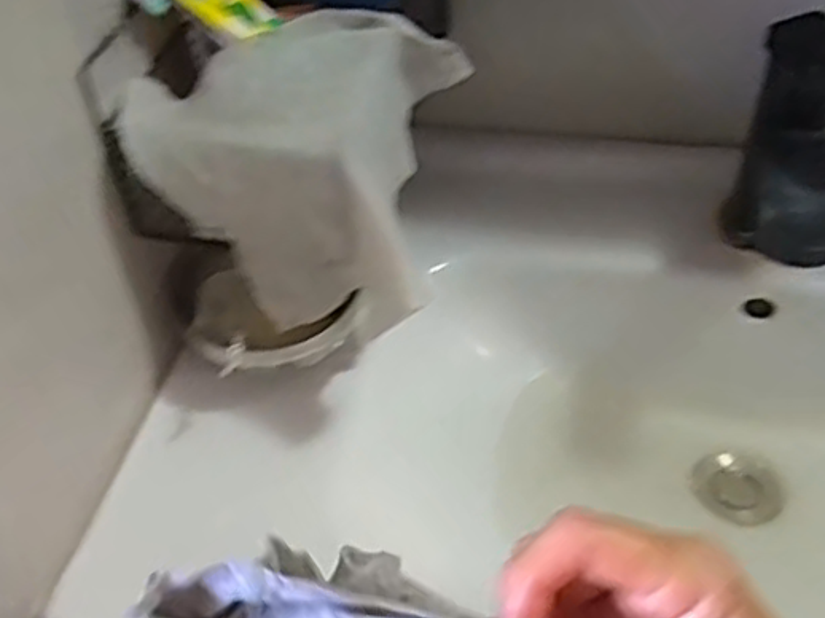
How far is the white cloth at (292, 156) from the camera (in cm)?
58.0
